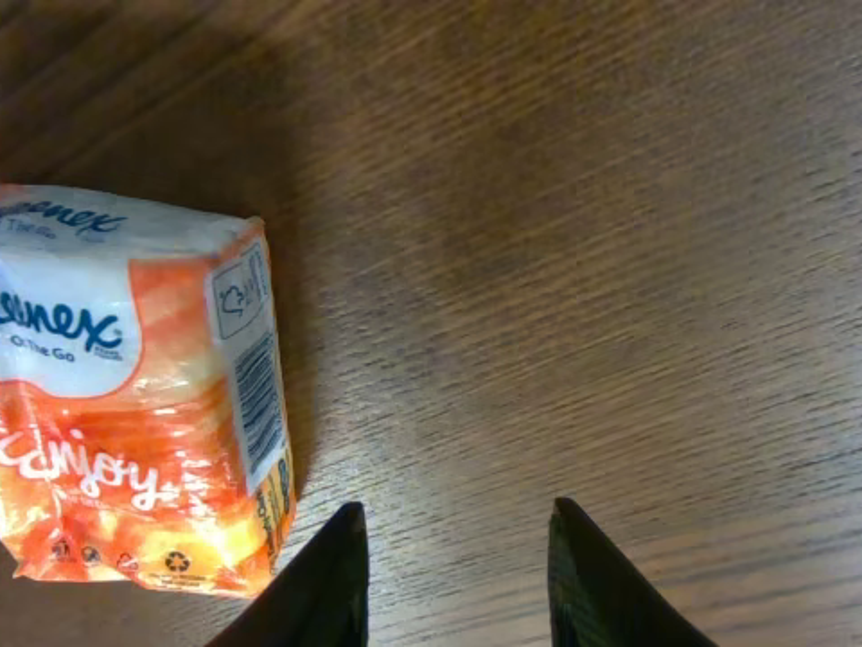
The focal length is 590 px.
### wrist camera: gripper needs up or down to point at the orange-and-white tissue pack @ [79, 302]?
up

